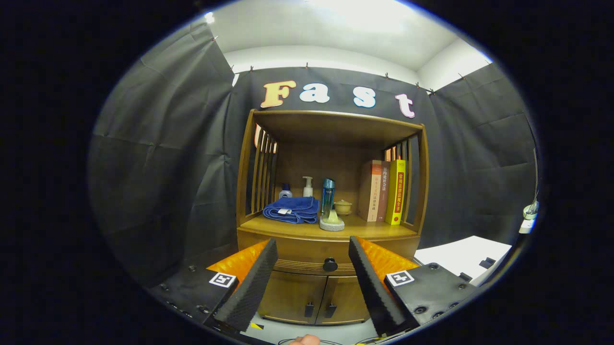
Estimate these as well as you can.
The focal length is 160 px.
**Question:** The folded blue towel near (291, 209) is how far from the camera?
(A) 0.31 m
(B) 0.55 m
**Answer:** (B) 0.55 m

**Question:** Check: the point at (438, 153) nearer than 2 m to camera?
(A) No
(B) Yes
**Answer:** (B) Yes

**Question:** Judging by depth only, is the point at (266, 135) nearer to the viewer than the point at (417, 125)?
(A) Yes
(B) No
**Answer:** (B) No

**Question:** What depth would a depth sensor at the camera report for the point at (429, 145)?
(A) 2.31 m
(B) 1.15 m
**Answer:** (B) 1.15 m

**Question:** please estimate depth for the point at (331, 214)
(A) 0.07 m
(B) 0.13 m
(C) 0.26 m
(D) 0.49 m
**Answer:** (D) 0.49 m

**Question:** In three-dimensional space, how far apart are the folded blue towel near (291, 209) and the point at (312, 184)?
(A) 0.15 m
(B) 0.08 m
(C) 0.27 m
**Answer:** (C) 0.27 m

